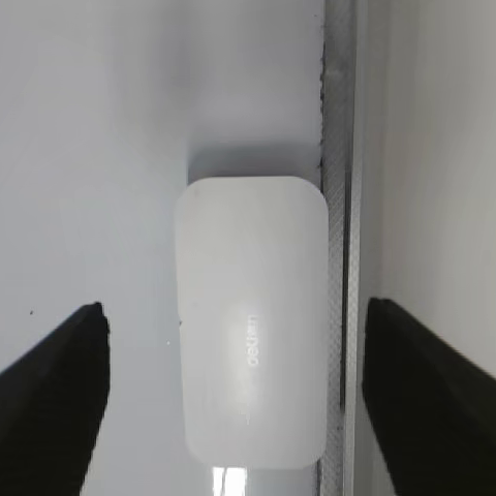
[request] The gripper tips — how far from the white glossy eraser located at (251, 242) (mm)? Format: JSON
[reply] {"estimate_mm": 109}
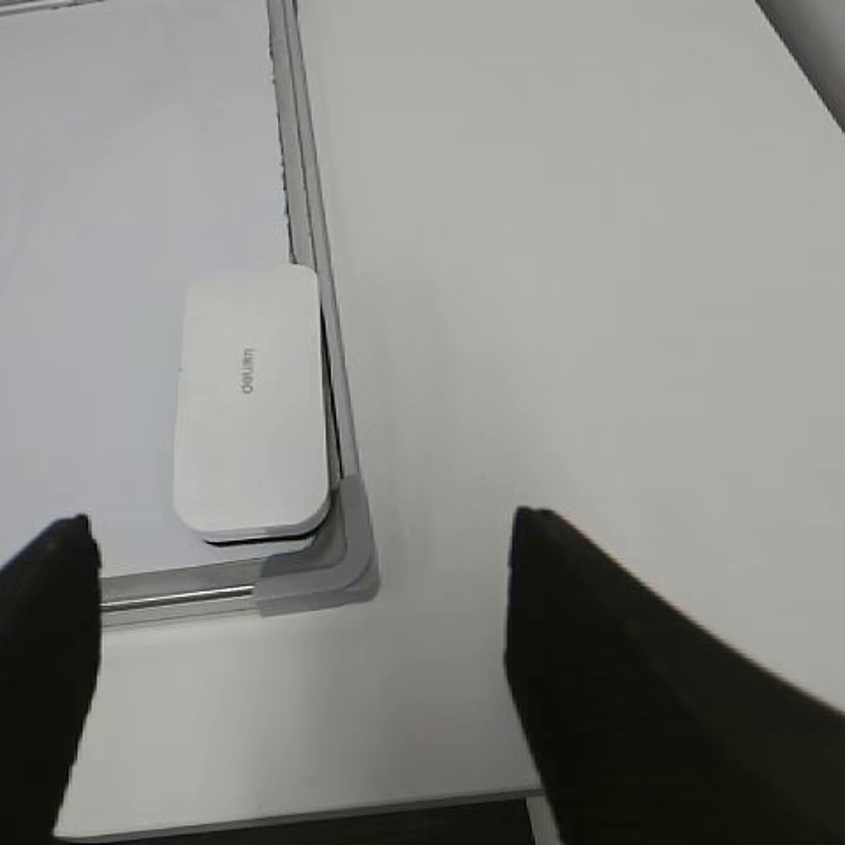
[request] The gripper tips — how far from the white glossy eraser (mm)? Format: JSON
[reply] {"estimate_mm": 250}
